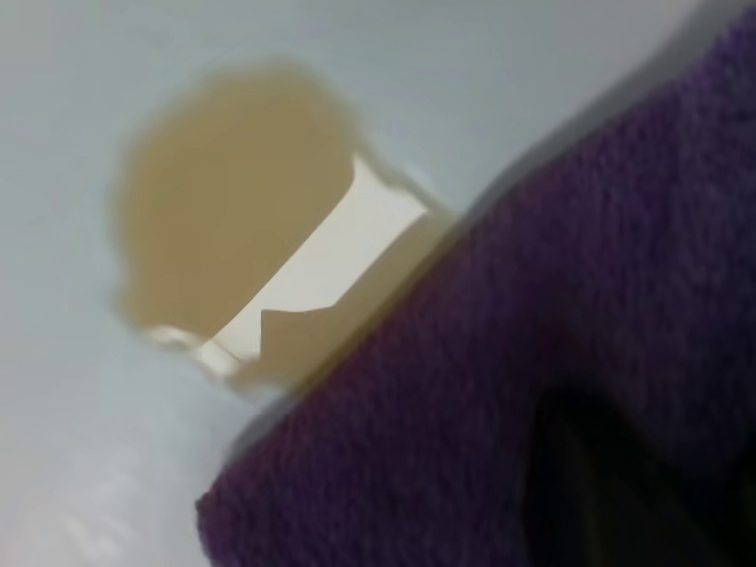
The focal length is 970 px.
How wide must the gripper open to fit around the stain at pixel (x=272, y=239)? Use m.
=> 0.046 m
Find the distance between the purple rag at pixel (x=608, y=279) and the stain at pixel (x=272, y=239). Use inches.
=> 2.0 in
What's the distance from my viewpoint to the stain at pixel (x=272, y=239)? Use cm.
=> 15.1 cm
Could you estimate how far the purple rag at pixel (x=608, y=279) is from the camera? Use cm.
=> 12.4 cm
